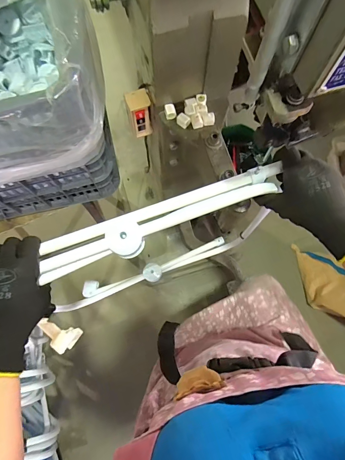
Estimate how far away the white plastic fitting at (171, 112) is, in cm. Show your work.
Endpoints: (170, 103), (170, 120)
Physical span ≈ 3.4 cm
Apparent span = 120 - 103 = 17 px
Focal length ≈ 300 px
Distance from the camera = focal length * physical span / apparent span = 300 * 3.4 / 17 = 60.0 cm
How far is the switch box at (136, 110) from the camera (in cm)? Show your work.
Endpoints: (134, 90), (148, 135)
Physical span ≈ 10.7 cm
Apparent span = sqrt((148 - 134)^2 + (135 - 90)^2) = 47 px
Distance from the camera = focal length * physical span / apparent span = 300 * 10.7 / 47 = 68.3 cm
